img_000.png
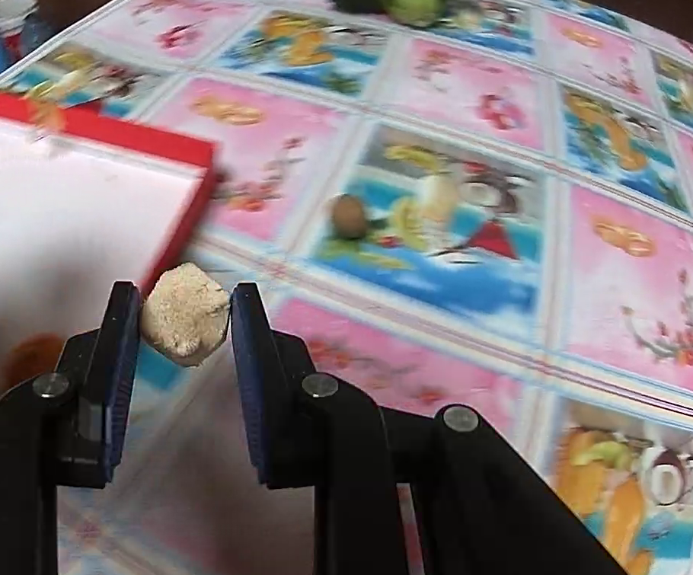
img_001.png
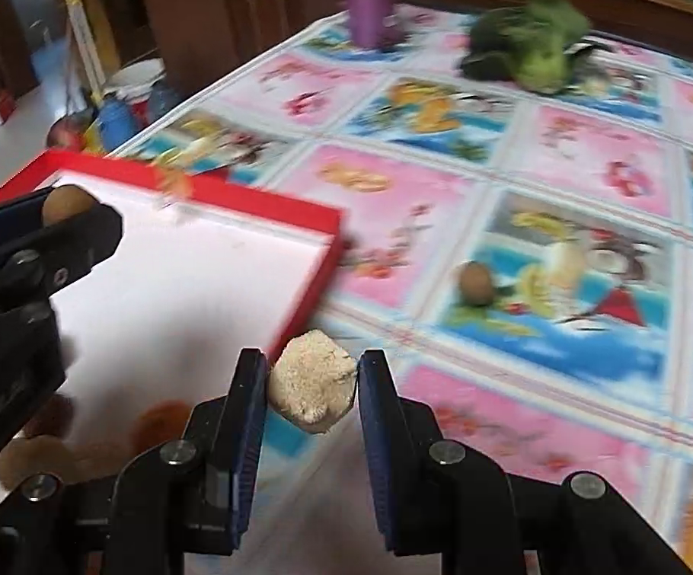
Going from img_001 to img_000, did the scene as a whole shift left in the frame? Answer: Yes
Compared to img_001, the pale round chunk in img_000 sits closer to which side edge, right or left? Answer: Left
